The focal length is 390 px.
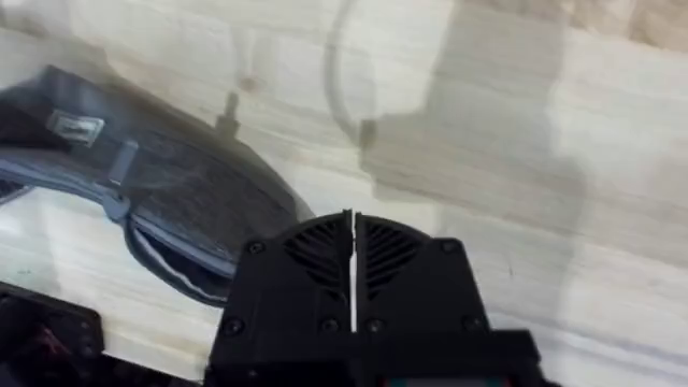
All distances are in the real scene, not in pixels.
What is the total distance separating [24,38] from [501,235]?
1.315 ft

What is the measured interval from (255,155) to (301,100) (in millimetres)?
61

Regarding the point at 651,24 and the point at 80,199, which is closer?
the point at 651,24

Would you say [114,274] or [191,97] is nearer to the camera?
[191,97]

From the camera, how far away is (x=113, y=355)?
1.522 ft

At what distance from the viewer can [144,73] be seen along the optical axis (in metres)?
0.30

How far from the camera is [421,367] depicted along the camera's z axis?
101mm

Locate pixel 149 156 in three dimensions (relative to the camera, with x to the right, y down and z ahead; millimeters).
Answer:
(-133, -21, 262)

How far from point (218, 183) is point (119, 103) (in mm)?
88

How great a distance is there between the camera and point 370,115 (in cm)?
28.3

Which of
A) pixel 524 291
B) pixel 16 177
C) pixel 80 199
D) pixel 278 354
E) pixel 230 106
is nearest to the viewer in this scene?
pixel 278 354

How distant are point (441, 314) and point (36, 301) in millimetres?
483

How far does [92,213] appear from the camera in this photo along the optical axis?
0.37m

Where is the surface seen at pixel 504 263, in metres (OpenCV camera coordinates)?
(0.126, 0.062, 0.318)

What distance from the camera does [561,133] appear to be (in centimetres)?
26.6

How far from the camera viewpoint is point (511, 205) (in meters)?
0.29

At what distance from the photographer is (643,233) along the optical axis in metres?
0.29

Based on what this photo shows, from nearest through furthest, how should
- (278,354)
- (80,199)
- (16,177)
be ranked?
1. (278,354)
2. (16,177)
3. (80,199)

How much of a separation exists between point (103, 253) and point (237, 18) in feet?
0.90

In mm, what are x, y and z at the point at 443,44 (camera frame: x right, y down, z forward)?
(61, -93, 254)

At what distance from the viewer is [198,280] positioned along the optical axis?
0.26 meters

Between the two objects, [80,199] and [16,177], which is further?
[80,199]

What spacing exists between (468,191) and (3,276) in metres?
0.50
